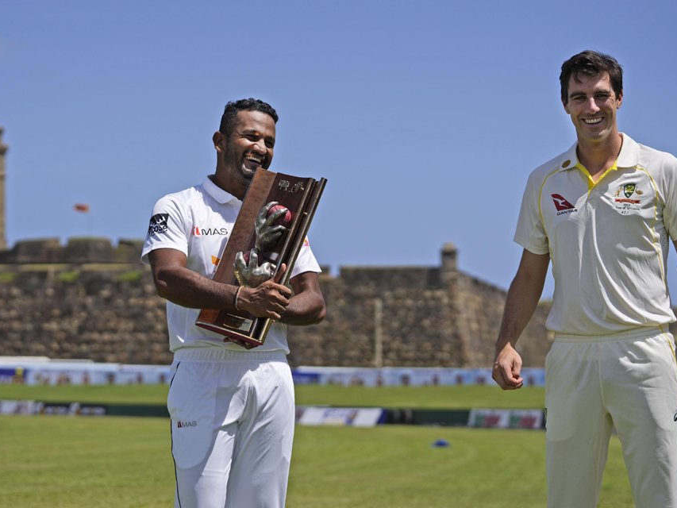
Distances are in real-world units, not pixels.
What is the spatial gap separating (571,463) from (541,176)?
1233 millimetres

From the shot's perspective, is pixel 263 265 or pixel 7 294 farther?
pixel 7 294

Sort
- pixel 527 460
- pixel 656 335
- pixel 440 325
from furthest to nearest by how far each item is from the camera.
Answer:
pixel 440 325 → pixel 527 460 → pixel 656 335

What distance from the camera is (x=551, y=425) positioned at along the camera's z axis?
5027mm

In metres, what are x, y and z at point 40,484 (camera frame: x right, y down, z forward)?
(-3.14, 2.43, 12.88)

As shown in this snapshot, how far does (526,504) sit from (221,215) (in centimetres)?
679

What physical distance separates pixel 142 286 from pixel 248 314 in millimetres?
44677

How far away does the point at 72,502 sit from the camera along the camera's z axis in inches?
437

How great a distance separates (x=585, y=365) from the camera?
4953 mm

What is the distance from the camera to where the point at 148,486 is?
12.7 metres

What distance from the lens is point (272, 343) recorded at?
5293 millimetres

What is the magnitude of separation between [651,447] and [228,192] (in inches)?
84.0

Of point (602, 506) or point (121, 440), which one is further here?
point (121, 440)

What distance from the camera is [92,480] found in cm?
1344

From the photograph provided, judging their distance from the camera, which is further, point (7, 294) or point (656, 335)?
point (7, 294)

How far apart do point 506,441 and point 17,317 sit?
111ft

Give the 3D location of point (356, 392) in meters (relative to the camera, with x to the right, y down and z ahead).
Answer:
(0.53, 4.05, 35.75)

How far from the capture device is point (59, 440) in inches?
808

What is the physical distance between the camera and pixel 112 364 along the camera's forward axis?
45.4 metres

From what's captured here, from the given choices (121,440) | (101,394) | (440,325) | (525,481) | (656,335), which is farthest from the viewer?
(440,325)

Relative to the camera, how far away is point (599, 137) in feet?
16.8

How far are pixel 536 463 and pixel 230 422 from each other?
11530 mm

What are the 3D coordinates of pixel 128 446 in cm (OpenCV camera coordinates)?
(-330, 303, 1924)
